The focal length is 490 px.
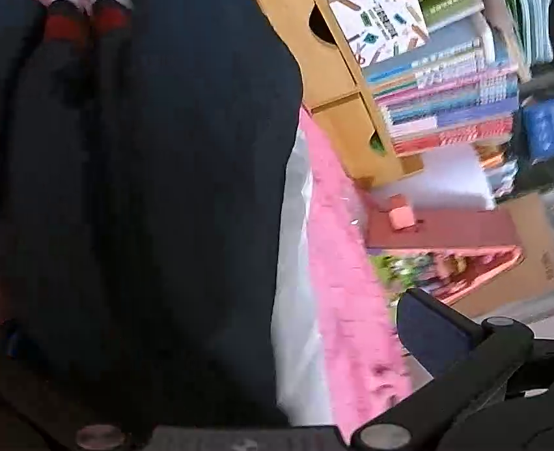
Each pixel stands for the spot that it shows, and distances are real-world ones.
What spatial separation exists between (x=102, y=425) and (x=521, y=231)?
2.880ft

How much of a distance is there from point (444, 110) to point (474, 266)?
24.3 centimetres

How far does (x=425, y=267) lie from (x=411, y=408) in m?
0.670

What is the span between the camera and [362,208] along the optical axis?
0.735 m

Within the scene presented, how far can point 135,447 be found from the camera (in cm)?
6.2

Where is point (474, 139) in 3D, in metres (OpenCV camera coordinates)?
(0.337, -0.140, 0.769)

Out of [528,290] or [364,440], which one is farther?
[528,290]

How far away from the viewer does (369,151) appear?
27.65 inches

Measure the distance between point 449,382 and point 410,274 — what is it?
66.3 cm

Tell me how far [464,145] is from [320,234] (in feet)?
1.349

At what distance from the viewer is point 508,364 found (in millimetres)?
81

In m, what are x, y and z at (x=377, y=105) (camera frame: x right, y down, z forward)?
(0.145, -0.167, 0.669)

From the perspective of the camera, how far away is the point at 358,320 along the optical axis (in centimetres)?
55.1

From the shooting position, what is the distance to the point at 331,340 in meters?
0.444

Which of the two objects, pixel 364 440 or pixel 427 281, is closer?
pixel 364 440

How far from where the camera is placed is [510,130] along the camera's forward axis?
75.7cm

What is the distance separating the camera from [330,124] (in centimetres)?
63.6

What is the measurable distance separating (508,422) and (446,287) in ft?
2.284

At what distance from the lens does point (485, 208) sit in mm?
743

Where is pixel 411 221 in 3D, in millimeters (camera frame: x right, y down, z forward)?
(200, -4, 705)
